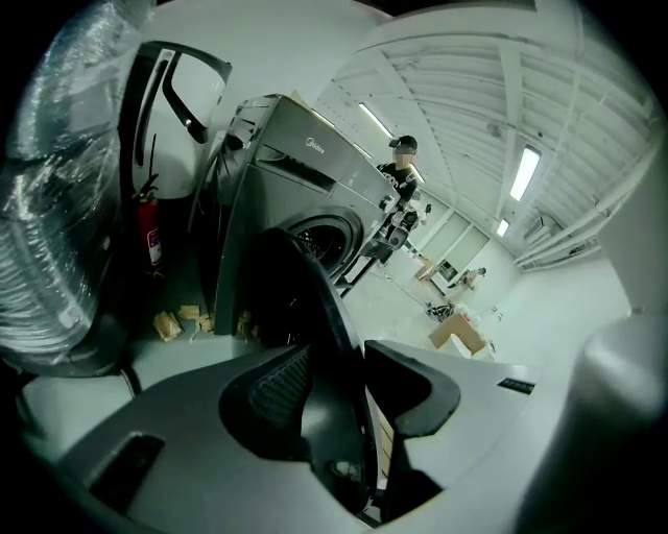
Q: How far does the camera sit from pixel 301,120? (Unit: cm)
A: About 21.4 centimetres from the camera.
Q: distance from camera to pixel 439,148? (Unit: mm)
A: 2508 millimetres from the camera.
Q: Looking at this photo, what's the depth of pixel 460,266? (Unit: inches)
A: Looks like 167.8 inches.
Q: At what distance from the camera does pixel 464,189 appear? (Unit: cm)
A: It's 314.8 centimetres away.
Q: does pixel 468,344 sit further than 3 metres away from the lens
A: no
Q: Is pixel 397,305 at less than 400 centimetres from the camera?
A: yes
